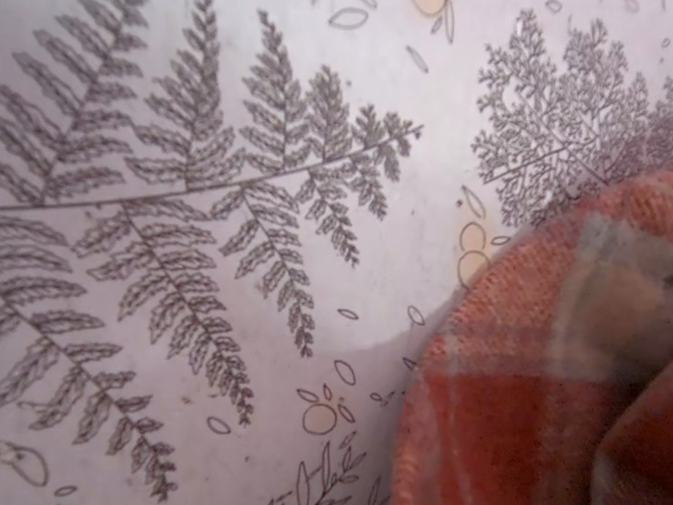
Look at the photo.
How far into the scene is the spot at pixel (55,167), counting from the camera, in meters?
That's 0.081m.

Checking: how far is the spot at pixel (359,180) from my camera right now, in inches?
Depth: 4.2in.

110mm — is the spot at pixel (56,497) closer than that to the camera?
yes

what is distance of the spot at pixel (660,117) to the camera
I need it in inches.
6.2in, roughly.

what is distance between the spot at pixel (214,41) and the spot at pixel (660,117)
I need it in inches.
It comes to 5.5in.

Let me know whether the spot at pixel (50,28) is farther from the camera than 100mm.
no

